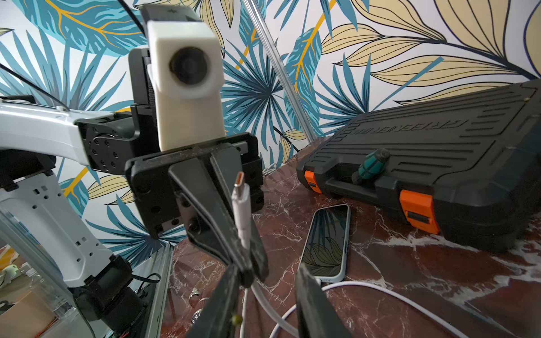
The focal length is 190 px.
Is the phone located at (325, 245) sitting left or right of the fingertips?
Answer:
right
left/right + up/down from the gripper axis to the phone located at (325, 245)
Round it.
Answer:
right: 10 cm; down: 17 cm
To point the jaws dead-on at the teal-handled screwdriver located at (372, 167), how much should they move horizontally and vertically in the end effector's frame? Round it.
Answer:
right: 16 cm; down: 4 cm
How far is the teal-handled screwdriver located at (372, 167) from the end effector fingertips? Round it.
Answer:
25 cm
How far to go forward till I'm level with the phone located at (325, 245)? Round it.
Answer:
17 cm
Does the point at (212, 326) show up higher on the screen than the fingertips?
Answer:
no
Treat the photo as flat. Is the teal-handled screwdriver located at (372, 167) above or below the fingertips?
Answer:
above
